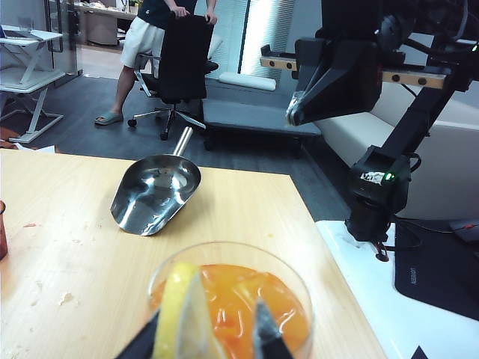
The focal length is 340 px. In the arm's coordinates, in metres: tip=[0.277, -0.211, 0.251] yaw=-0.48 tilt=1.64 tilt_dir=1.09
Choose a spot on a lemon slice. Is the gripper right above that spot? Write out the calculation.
Lemon slice: at (185, 336)
Spot straight below the gripper: (212, 341)
Error right in the image: about -0.008 m
Error up in the image: about -0.004 m
Image right, in the arm's axes = (cos(yaw), sin(yaw)) = (cos(-0.48), sin(-0.48)) = (0.887, -0.462)
Image up, in the arm's axes = (-sin(yaw), cos(yaw)) = (0.462, 0.887)
Move = error right * image right + error up * image up = -0.008 * (0.887, -0.462) + (-0.004) * (0.462, 0.887) = (-0.009, 0.000) m
Target = tip + move = (0.277, -0.211) + (-0.009, 0.000) = (0.268, -0.211) m
Length of the move = sqrt((-0.009)^2 + 0.000^2) = 0.009 m
Lined up (within 0.02 m)? 0.009 < 0.02, so yes
